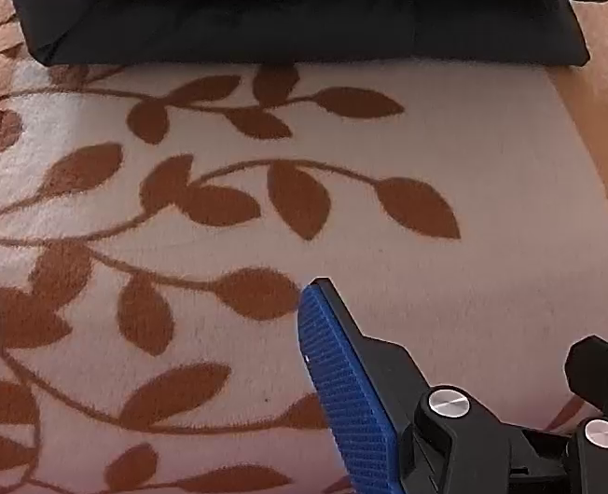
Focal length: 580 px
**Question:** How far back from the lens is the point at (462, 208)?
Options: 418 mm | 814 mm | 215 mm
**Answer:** 215 mm

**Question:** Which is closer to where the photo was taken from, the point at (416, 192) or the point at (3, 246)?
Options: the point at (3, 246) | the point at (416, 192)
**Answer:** the point at (3, 246)

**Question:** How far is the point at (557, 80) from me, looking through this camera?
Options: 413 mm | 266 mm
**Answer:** 266 mm

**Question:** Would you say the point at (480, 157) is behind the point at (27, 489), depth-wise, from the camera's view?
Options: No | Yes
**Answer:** Yes

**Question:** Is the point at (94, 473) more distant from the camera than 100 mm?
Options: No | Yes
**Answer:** Yes

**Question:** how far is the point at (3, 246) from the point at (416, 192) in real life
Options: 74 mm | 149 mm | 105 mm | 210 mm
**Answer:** 149 mm

